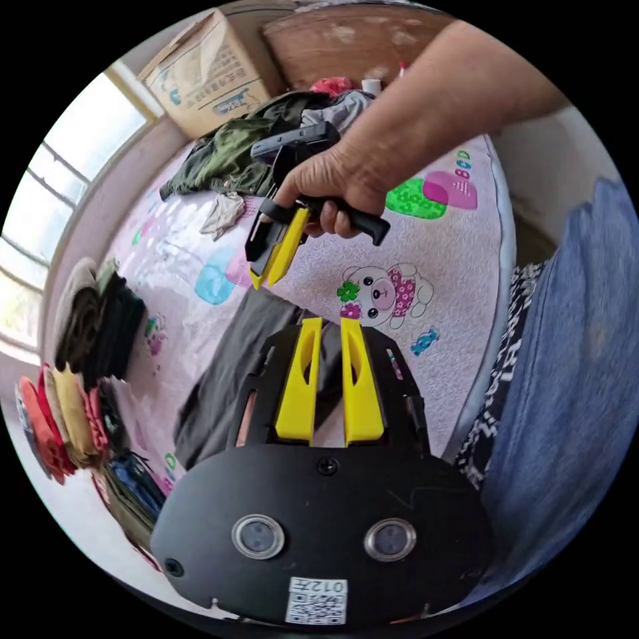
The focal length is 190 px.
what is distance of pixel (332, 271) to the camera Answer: ~350 mm
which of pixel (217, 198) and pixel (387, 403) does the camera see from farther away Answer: pixel (217, 198)
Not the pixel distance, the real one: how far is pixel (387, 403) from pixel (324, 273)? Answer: ~311 mm
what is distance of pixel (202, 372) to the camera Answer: ~362 mm
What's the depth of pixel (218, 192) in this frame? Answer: ~507 mm
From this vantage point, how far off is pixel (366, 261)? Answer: ~340 mm
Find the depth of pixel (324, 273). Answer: ~353 mm
